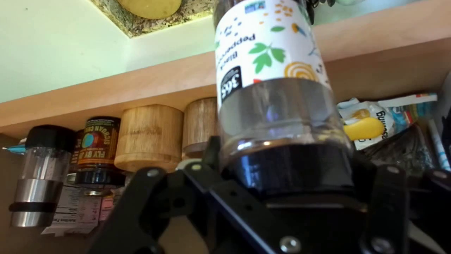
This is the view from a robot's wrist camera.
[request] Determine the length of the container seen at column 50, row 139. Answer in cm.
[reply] 13.8 cm.
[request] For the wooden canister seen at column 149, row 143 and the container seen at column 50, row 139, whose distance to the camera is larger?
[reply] The container.
